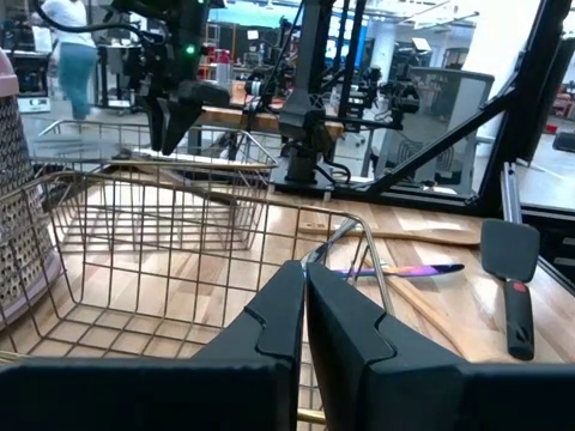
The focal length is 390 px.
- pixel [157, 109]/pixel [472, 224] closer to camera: Pixel [157, 109].
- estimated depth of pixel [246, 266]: 50 centimeters.
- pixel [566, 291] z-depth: 57 centimeters.
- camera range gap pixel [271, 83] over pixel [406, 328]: 154 centimeters.
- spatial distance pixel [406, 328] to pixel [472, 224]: 82 centimeters.
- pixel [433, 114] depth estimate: 180 centimeters.
